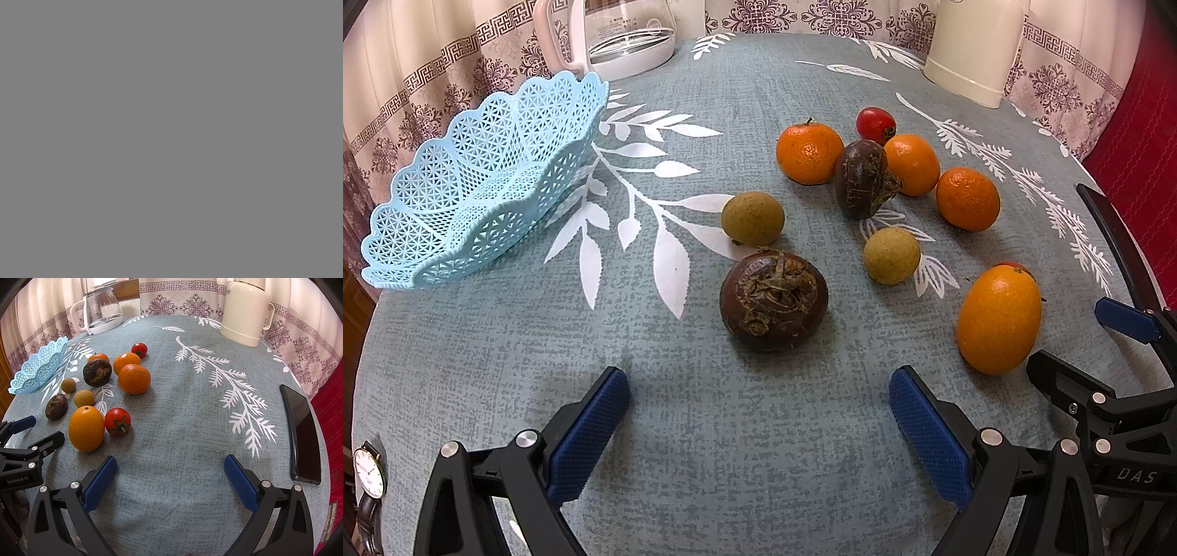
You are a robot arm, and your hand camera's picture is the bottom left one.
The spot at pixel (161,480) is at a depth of 3.9 in.
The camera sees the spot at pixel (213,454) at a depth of 4.4 in.
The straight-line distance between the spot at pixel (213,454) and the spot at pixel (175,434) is 1.6 in.
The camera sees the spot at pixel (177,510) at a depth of 3.3 in.
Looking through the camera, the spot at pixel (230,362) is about 8.0 in away.
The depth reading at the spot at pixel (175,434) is 4.9 in.
